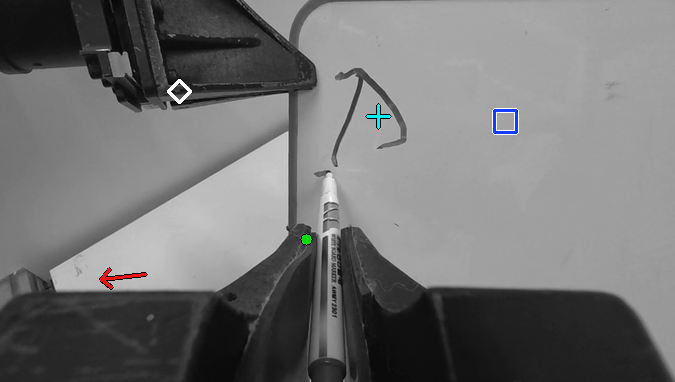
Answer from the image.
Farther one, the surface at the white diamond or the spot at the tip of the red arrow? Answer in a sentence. I think the spot at the tip of the red arrow.
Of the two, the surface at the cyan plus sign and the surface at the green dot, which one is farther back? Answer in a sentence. The surface at the cyan plus sign is the more distant one.
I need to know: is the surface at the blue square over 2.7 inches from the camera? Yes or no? Yes
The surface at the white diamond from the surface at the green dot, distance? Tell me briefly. Around 3.5 inches, point to point.
